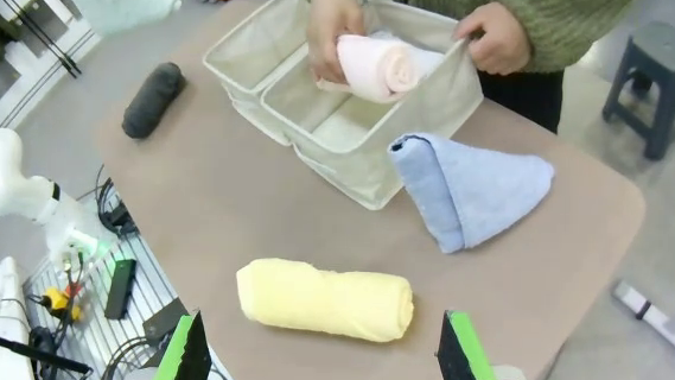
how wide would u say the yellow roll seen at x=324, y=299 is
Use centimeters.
7.9
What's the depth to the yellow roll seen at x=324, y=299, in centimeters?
51.8
